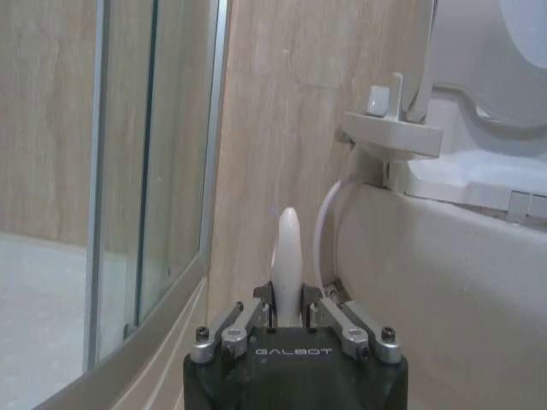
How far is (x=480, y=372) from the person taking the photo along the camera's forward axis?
28.6cm

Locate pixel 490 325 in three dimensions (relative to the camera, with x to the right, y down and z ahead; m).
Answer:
(0.216, 0.086, 0.280)

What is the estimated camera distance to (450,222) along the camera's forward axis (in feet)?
1.122

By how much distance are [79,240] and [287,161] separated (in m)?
0.645

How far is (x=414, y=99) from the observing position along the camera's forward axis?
1.575 feet

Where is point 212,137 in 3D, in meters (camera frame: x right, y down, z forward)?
(-0.193, -0.165, 0.819)

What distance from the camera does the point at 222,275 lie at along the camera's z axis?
848 mm

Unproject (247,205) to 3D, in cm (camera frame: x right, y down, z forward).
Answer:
(-9.0, -1.4, 83.5)

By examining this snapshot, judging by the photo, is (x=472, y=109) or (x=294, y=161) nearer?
(x=472, y=109)

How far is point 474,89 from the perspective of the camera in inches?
18.35

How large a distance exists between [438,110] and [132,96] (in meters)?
0.508

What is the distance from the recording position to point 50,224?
2.687ft

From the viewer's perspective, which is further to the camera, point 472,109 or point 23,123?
point 23,123

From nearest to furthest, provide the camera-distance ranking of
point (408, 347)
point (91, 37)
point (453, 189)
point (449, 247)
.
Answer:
point (449, 247) < point (408, 347) < point (453, 189) < point (91, 37)

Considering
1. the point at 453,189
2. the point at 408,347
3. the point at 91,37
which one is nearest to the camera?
the point at 408,347

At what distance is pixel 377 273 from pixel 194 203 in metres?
0.492

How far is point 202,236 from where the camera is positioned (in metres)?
0.834

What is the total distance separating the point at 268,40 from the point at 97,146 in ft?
1.878

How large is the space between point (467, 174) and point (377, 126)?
0.688 feet

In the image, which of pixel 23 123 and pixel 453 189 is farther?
pixel 23 123

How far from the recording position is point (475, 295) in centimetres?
29.7

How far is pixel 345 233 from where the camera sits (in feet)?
2.040

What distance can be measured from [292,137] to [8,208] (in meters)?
0.870
